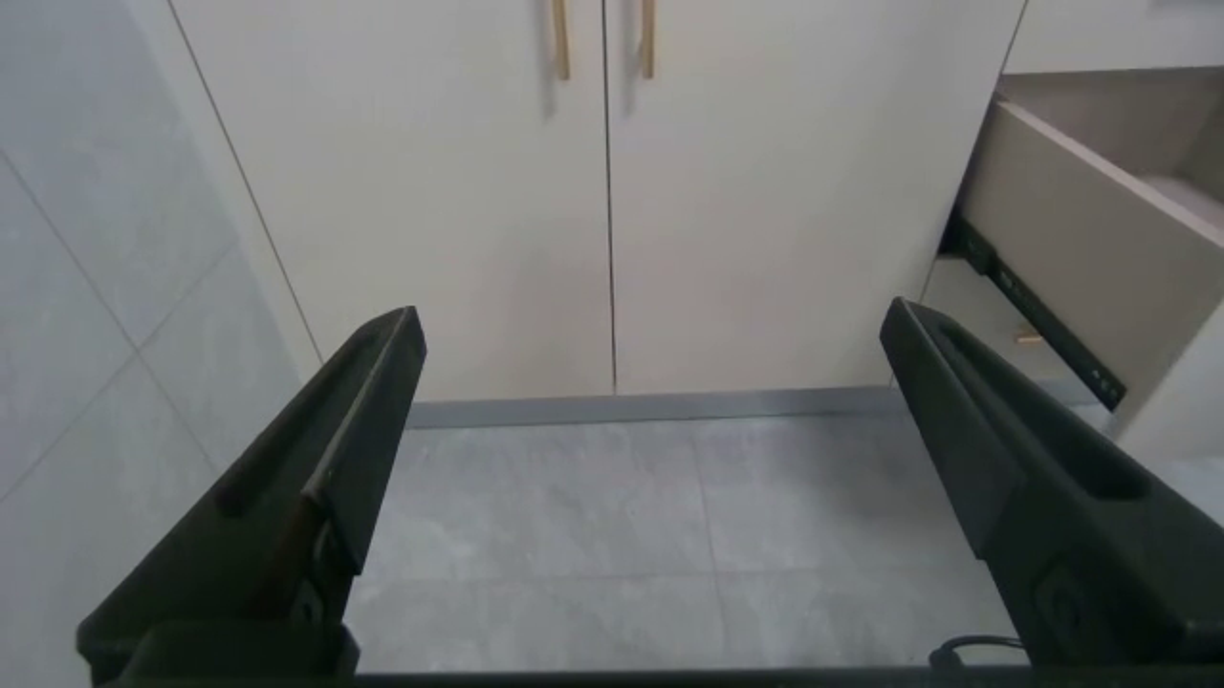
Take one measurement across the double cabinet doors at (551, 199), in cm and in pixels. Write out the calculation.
Real size ≈ 74.9 cm
Edge pixels: (257, 199), (951, 199)
Size in pixels = 951 - 257 = 694 px
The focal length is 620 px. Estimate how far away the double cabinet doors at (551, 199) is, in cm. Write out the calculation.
Distance from the camera = focal length × real size / size in pixels = 620 × 74.9 / 694 = 66.9 cm
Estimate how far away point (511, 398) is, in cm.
85.7
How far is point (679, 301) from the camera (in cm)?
75.6
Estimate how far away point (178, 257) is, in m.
0.588
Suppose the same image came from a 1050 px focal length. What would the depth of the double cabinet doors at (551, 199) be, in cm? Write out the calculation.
Distance from the camera = focal length × real size / size in pixels = 1050 × 74.9 / 694 = 113.3 cm
